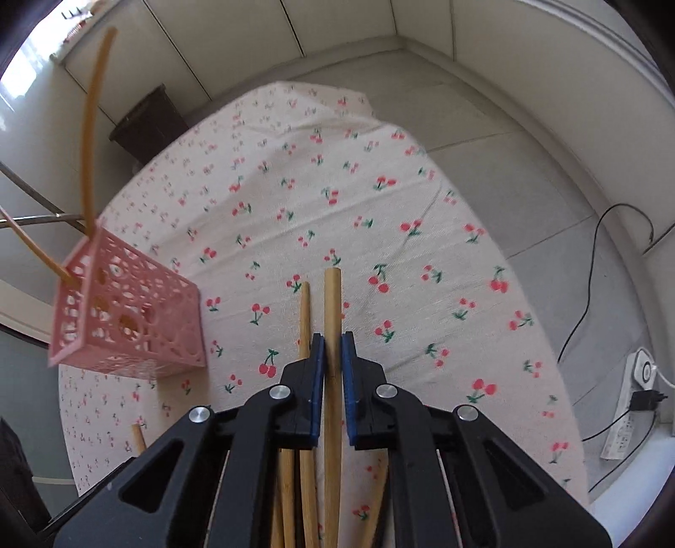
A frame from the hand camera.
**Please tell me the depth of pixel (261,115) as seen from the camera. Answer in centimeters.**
The camera is 26.0cm from pixel (261,115).

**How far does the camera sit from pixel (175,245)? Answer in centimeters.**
21.3cm from the camera.

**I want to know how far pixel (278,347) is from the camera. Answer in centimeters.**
It's roughly 15.6cm from the lens.

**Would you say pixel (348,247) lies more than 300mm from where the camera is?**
No.

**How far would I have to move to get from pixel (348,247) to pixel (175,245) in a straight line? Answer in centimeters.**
It's about 16.5cm.

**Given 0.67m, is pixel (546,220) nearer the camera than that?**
Yes.

